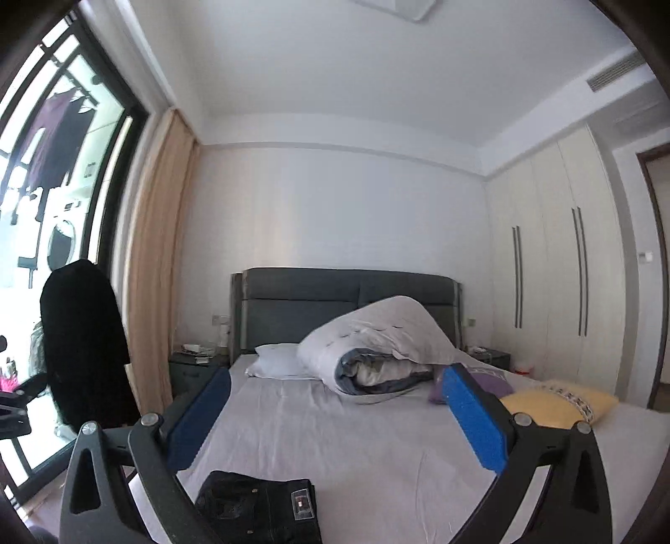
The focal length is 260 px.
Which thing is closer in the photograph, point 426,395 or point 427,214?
point 426,395

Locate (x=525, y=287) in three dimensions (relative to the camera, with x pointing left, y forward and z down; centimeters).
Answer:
(-166.6, 182.6, -1.1)

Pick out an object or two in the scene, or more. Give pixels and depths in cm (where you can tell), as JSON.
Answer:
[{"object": "white bed", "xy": [377, 439], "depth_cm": 69.3}, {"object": "dark pants", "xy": [260, 508]}]

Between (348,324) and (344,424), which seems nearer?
(344,424)

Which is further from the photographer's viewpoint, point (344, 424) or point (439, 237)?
point (439, 237)

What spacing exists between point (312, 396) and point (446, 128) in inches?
99.81

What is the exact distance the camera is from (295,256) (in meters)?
1.904

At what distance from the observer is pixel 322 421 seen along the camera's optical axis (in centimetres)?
81.8

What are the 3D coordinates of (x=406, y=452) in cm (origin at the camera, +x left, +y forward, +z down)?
(-20.0, 60.9, 46.9)

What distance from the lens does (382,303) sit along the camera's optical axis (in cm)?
144.5

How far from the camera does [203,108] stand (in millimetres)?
1528

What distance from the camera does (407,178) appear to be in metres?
2.094

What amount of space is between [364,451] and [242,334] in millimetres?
1292

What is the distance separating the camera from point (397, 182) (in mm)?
2076

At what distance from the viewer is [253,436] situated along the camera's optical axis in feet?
2.173

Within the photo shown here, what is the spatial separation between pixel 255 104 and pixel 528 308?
9.701 ft

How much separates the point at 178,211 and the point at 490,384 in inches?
89.46

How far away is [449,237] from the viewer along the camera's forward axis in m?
2.121
